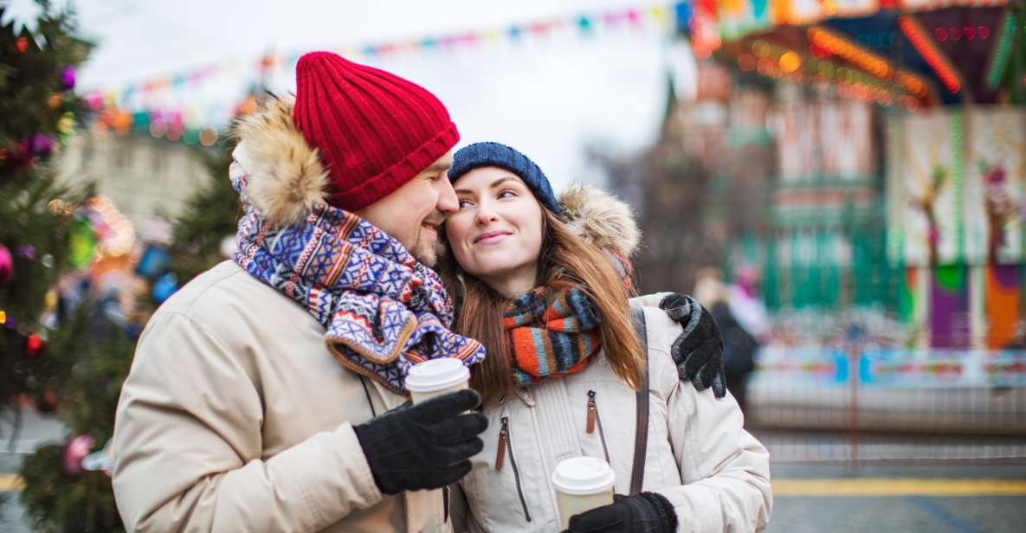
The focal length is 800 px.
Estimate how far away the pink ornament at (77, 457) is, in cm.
392.4
